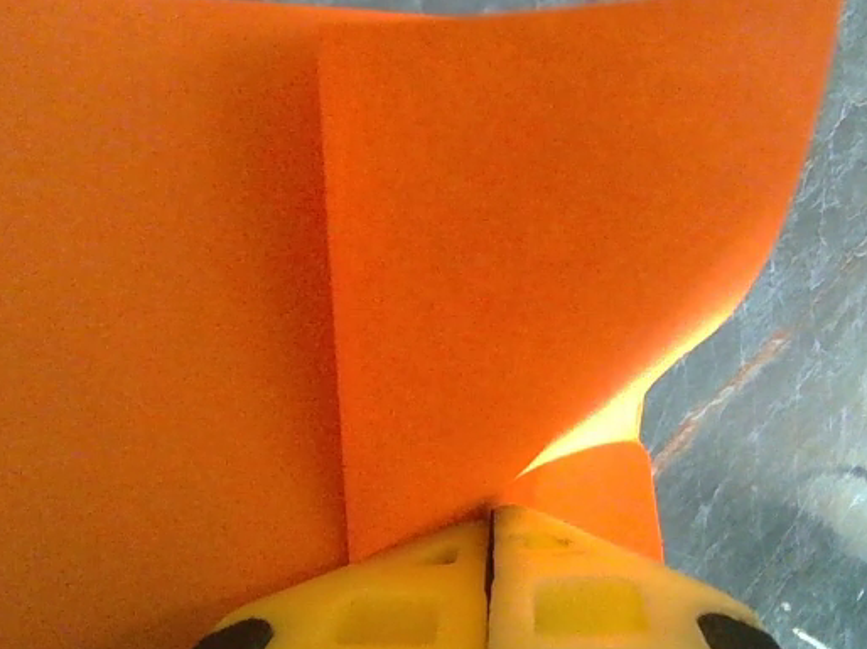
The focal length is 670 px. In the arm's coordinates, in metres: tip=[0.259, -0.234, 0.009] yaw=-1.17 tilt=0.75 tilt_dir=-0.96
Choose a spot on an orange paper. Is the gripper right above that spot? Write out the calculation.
Orange paper: at (540, 228)
Spot straight below the gripper: (489, 543)
Error right in the image: about 0.006 m
Error up in the image: about 0.044 m
Image right, in the arm's axes = (cos(yaw), sin(yaw)) = (cos(-1.17), sin(-1.17)) = (0.390, -0.921)
Image up, in the arm's axes = (-sin(yaw), cos(yaw)) = (0.921, 0.390)
Move = error right * image right + error up * image up = 0.006 * (0.390, -0.921) + 0.044 * (0.921, 0.390) = (0.043, 0.012) m
New position = tip + move = (0.259, -0.234) + (0.043, 0.012) = (0.302, -0.222) m
Distance to move = sqrt(0.043^2 + 0.012^2) = 0.045 m
Lined up (within 0.02 m)? 0.045 >= 0.02, so no
